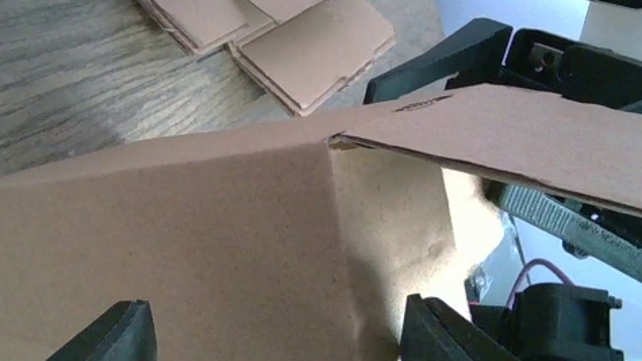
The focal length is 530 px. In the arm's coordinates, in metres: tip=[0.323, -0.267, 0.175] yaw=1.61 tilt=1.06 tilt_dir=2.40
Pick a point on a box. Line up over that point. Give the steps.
Box: at (277, 241)
Going straight down, the gripper lands at: (279, 330)
Offset right in the picture ~ -0.003 m
Offset up in the picture ~ 0.015 m
Picture right, in the arm's axes = (cos(yaw), sin(yaw)) = (cos(1.61), sin(1.61)) = (-0.039, 0.999)
Picture up, in the arm's axes = (-sin(yaw), cos(yaw)) = (-0.999, -0.039)
Move = offset right * picture right + offset up * picture up = -0.003 * (-0.039, 0.999) + 0.015 * (-0.999, -0.039) = (-0.015, -0.004) m
Goal = tip + move = (0.323, -0.267) + (-0.015, -0.004) = (0.308, -0.271) m
Distance to move = sqrt((-0.015)**2 + (-0.004)**2) = 0.016 m
Lined up to begin with (within 0.02 m)? 0.016 < 0.02, so yes
